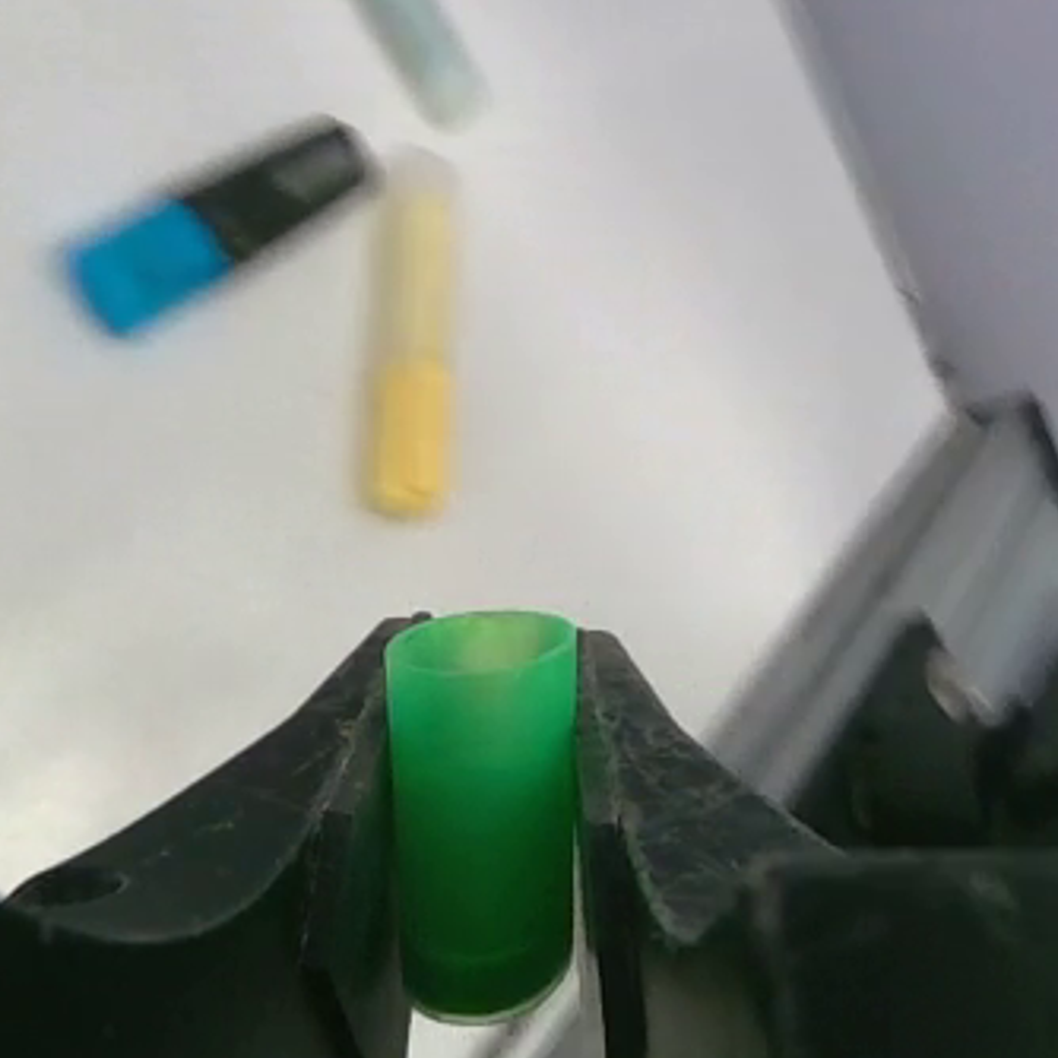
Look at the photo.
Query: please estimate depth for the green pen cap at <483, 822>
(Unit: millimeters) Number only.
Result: 102
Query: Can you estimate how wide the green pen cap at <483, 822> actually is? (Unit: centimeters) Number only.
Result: 1.3
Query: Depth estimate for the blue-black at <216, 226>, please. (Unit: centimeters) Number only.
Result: 31.9
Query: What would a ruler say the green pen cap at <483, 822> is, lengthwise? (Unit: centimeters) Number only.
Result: 4.1
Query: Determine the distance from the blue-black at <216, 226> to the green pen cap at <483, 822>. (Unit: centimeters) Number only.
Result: 25.1
